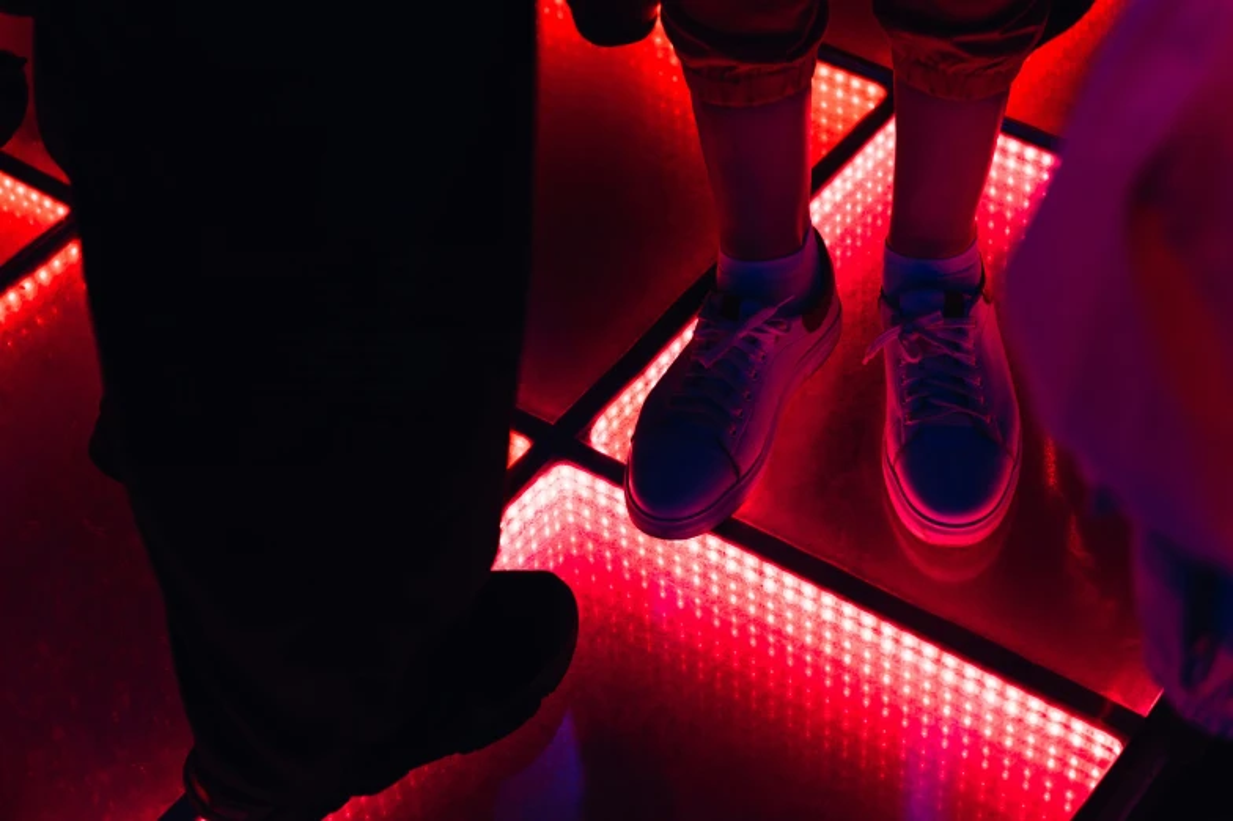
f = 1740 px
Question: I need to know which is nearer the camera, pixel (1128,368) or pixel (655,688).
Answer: pixel (1128,368)

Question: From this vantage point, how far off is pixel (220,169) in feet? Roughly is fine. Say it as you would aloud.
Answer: three feet

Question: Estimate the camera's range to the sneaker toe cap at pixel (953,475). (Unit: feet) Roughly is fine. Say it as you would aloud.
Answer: four feet

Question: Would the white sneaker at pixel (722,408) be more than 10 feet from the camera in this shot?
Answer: nope

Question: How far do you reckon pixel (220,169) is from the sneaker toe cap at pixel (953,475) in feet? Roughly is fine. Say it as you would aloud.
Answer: two feet

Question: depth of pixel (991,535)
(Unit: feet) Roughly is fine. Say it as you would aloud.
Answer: four feet

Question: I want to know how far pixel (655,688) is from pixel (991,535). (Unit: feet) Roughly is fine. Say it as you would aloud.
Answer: one foot

